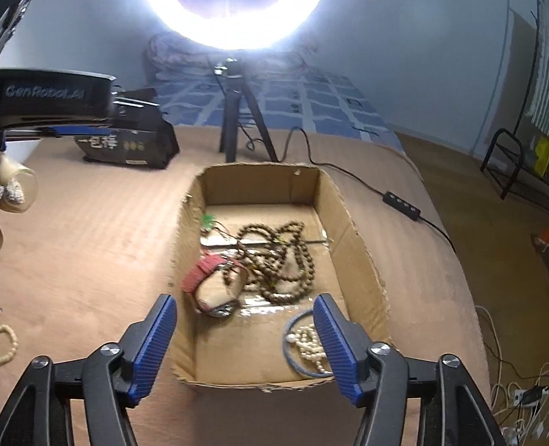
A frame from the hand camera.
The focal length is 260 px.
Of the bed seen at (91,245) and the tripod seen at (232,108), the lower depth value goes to the bed.
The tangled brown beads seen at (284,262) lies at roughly 29.2 centimetres from the camera.
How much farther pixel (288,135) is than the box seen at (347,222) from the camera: 27.5 centimetres.
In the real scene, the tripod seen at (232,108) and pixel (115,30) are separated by 85.6 centimetres, point to point.
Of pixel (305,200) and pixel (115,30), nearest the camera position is pixel (305,200).
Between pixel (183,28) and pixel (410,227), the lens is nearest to pixel (183,28).
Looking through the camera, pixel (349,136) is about 60.5 centimetres away.
